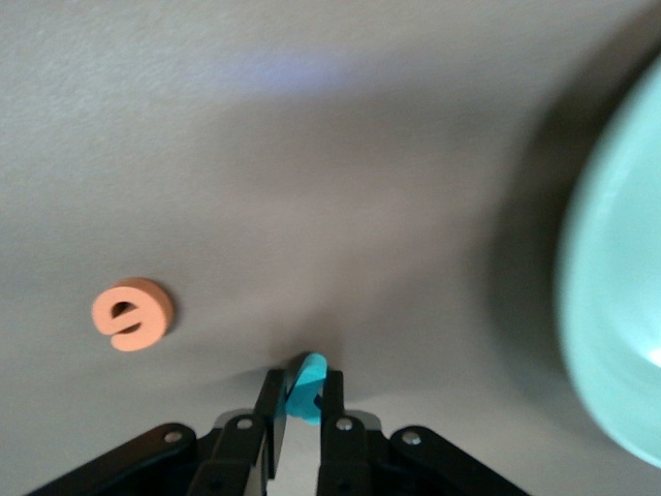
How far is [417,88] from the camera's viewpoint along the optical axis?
127mm

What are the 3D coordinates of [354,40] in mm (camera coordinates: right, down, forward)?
(7, -64, 122)

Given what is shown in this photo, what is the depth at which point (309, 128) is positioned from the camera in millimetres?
130

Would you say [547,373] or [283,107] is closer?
[283,107]

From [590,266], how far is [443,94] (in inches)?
3.12

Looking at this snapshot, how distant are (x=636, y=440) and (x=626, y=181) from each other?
0.327ft

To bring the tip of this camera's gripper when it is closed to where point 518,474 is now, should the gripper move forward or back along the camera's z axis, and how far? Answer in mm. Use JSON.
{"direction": "forward", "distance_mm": 23}

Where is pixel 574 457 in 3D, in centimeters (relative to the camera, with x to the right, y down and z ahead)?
(11.2, 9.6, 18.4)

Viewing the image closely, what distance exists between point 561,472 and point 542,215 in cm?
13.0

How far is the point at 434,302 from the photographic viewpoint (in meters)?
0.153

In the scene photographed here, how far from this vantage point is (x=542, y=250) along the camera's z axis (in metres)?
0.147

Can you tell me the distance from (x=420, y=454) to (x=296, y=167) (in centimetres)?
9.3

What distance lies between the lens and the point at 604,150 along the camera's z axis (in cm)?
11.4

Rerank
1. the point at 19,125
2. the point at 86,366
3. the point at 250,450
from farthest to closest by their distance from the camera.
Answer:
1. the point at 86,366
2. the point at 19,125
3. the point at 250,450

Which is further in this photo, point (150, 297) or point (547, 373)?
point (547, 373)

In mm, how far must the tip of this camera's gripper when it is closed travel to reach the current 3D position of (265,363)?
22

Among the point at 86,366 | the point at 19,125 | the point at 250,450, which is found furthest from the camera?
the point at 86,366

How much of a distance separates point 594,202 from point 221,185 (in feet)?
0.381

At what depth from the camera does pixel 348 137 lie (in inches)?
5.18

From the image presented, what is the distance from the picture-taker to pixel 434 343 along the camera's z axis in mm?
160

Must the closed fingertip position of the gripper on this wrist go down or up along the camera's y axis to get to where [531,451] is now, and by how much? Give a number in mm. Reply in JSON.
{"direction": "down", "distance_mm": 33}

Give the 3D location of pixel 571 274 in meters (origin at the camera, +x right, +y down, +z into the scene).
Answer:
(0.073, 0.008, 0.121)

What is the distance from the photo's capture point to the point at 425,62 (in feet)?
0.409

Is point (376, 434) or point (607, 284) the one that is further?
point (607, 284)

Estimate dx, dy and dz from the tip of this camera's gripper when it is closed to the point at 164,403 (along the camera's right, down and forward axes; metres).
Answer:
(-0.060, 0.005, 0.003)

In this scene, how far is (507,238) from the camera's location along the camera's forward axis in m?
0.145
